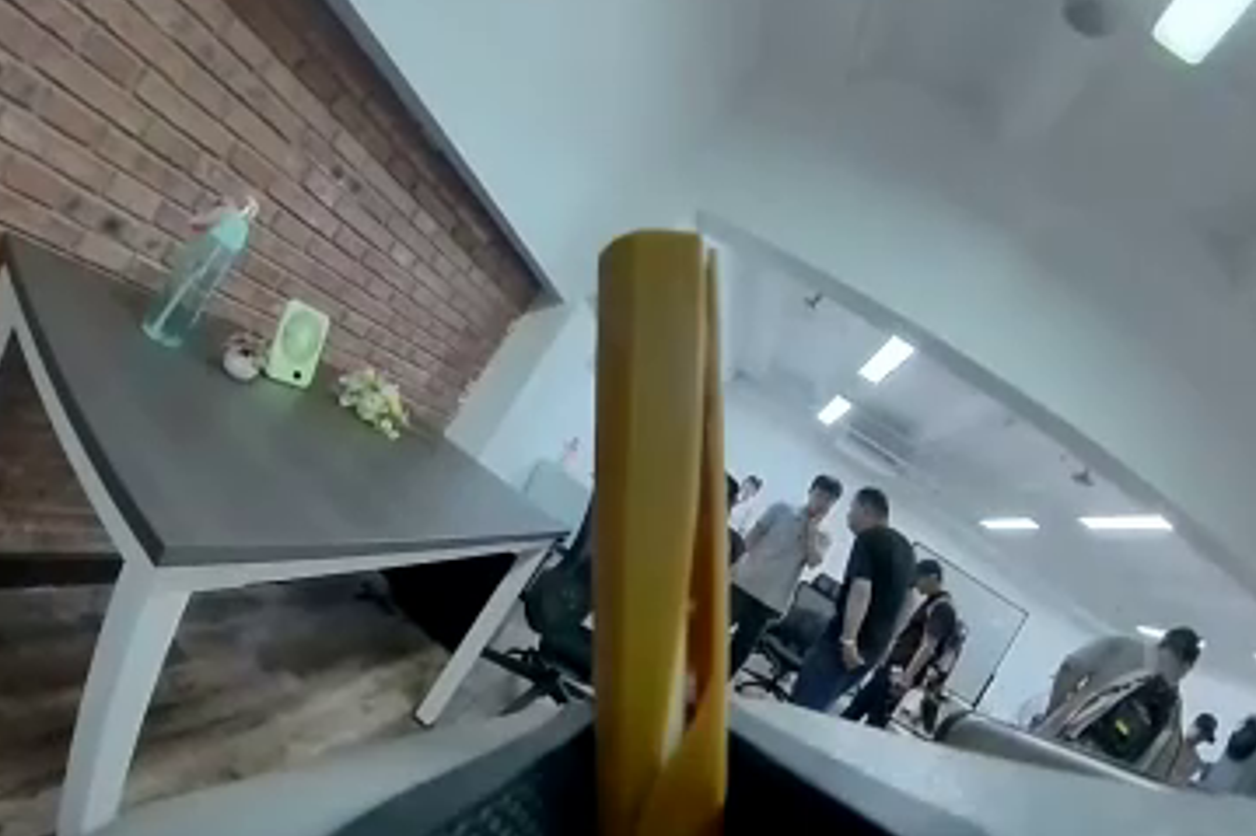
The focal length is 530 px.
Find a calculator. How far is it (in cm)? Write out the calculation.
Location: (662, 708)
Endpoints: (593, 676), (725, 676)
Apparent span = 725 - 593 = 132 px
Real span ≈ 2.3 cm
Distance = focal length · real span / apparent span = 530 · 2.3 / 132 = 9.2 cm
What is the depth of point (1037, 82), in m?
1.729
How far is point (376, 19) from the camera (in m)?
0.786
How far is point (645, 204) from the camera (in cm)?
222.6
